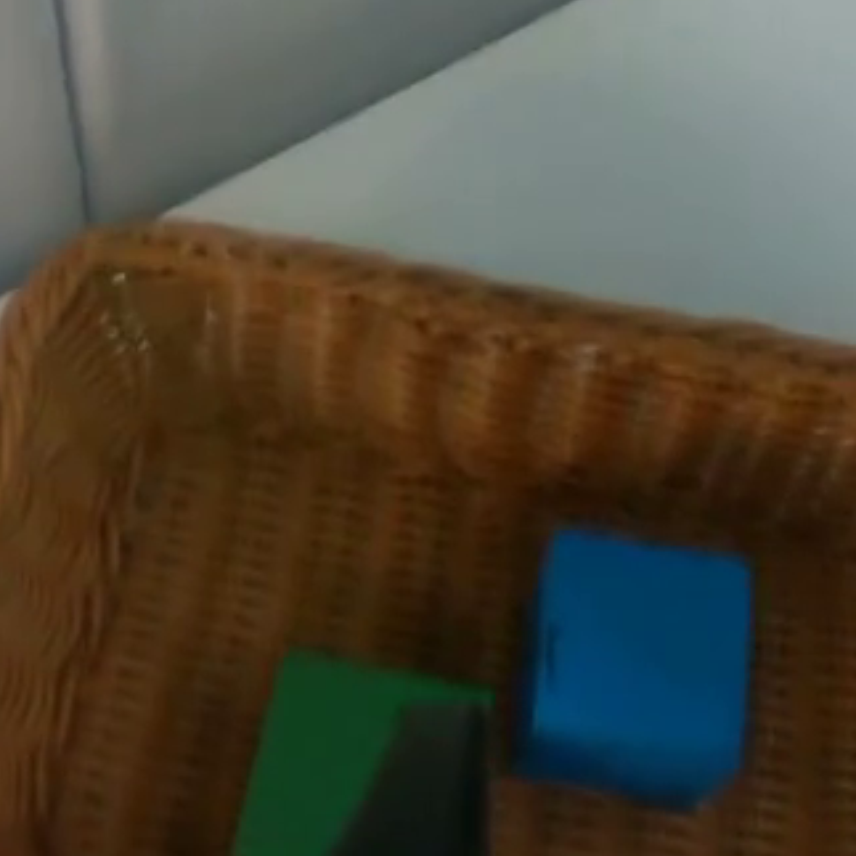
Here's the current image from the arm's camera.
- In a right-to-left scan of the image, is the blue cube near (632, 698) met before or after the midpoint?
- before
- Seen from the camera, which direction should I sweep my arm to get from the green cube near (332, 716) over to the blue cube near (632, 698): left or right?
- right
